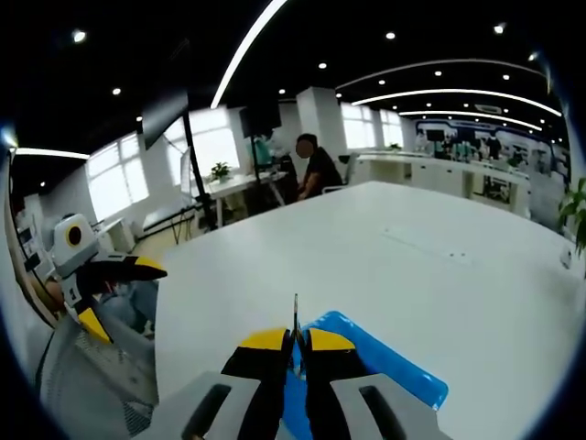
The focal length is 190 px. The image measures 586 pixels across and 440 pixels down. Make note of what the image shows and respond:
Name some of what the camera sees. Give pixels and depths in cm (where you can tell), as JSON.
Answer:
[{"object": "tweezers", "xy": [295, 316]}, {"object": "container", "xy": [394, 367], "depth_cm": 14.0}]

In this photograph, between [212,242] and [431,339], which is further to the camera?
[212,242]

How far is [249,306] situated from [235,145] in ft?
14.20

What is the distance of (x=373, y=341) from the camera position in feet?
0.54

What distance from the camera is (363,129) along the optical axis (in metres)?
4.87

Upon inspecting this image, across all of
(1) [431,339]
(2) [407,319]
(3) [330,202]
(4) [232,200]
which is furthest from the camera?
(4) [232,200]

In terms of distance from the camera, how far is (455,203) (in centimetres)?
59.7

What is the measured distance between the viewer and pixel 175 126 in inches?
120.17

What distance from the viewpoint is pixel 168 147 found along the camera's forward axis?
3140 mm

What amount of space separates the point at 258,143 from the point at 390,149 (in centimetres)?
432.1

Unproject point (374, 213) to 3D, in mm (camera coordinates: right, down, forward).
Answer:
(269, -73, 624)

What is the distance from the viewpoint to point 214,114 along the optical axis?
3411 millimetres

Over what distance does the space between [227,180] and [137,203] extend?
2.33 m

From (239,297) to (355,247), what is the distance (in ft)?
0.92

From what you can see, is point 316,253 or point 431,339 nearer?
point 431,339

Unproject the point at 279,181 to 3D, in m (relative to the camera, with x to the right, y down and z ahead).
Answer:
(-0.205, -0.673, 2.416)

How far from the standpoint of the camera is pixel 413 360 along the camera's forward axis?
168 millimetres

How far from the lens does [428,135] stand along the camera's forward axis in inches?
145.49
